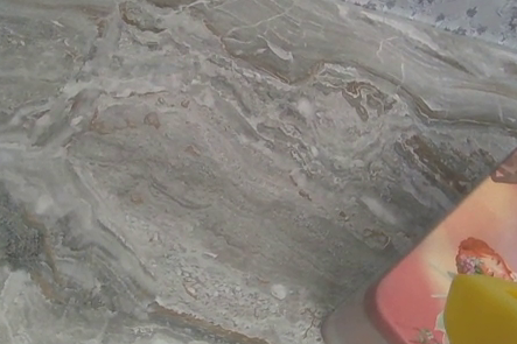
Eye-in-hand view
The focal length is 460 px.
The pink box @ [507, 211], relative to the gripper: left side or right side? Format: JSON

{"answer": "right"}

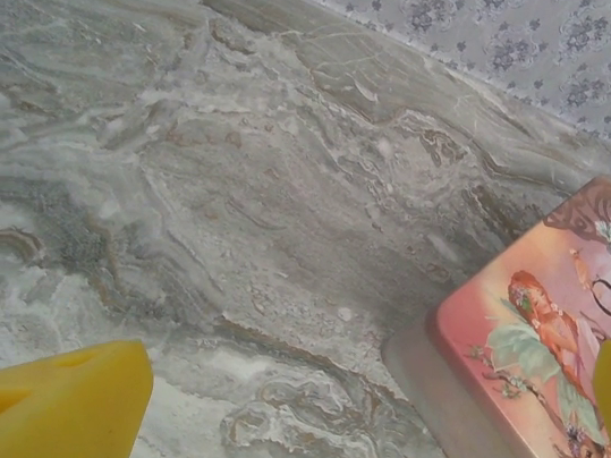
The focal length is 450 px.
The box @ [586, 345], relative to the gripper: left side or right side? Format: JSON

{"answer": "right"}

